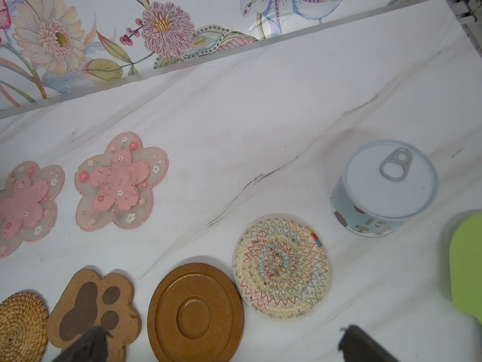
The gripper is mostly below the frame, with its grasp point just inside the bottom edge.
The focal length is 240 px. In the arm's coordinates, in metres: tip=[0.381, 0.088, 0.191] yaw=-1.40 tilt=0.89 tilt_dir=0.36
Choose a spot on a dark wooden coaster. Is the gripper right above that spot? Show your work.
Dark wooden coaster: at (196, 316)
Where the gripper would land: (257, 321)
Gap right in the picture ≈ -0.067 m
Gap up in the picture ≈ 0.005 m
Picture right, in the arm's axes = (cos(yaw), sin(yaw)) = (cos(-1.40), sin(-1.40)) = (0.170, -0.985)
Picture up, in the arm's axes = (-sin(yaw), cos(yaw)) = (0.985, 0.170)
Move = gap right × picture right + gap up × picture up = -0.067 × (0.170, -0.985) + 0.005 × (0.985, 0.170) = (-0.006, 0.067) m
Target = tip + move = (0.381, 0.088) + (-0.006, 0.067) = (0.375, 0.155) m
Length of the move = √((-0.006)² + 0.067²) = 0.067 m
Lined up (within 0.02 m)? 0.067 ≥ 0.02, so no
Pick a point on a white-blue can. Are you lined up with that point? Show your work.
White-blue can: at (386, 188)
Where the gripper would land: (257, 321)
Gap right in the picture ≈ 0.126 m
Gap up in the picture ≈ 0.103 m
Picture right, in the arm's axes = (cos(yaw), sin(yaw)) = (cos(-1.40), sin(-1.40)) = (0.170, -0.985)
Picture up, in the arm's axes = (-sin(yaw), cos(yaw)) = (0.985, 0.170)
Move = gap right × picture right + gap up × picture up = 0.126 × (0.170, -0.985) + 0.103 × (0.985, 0.170) = (0.123, -0.107) m
Target = tip + move = (0.381, 0.088) + (0.123, -0.107) = (0.504, -0.019) m
Length of the move = √(0.123² + (-0.107)²) = 0.163 m
Lined up (within 0.02 m)? 0.163 ≥ 0.02, so no
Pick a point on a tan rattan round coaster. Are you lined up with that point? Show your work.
Tan rattan round coaster: at (13, 338)
Where the gripper would land: (257, 321)
Gap right in the picture ≈ -0.314 m
Gap up in the picture ≈ -0.019 m
Picture right, in the arm's axes = (cos(yaw), sin(yaw)) = (cos(-1.40), sin(-1.40)) = (0.170, -0.985)
Picture up, in the arm's axes = (-sin(yaw), cos(yaw)) = (0.985, 0.170)
Move = gap right × picture right + gap up × picture up = -0.314 × (0.170, -0.985) + (-0.019) × (0.985, 0.170) = (-0.072, 0.306) m
Target = tip + move = (0.381, 0.088) + (-0.072, 0.306) = (0.309, 0.394) m
Length of the move = √((-0.072)² + 0.306²) = 0.314 m
Lined up (within 0.02 m)? 0.314 ≥ 0.02, so no
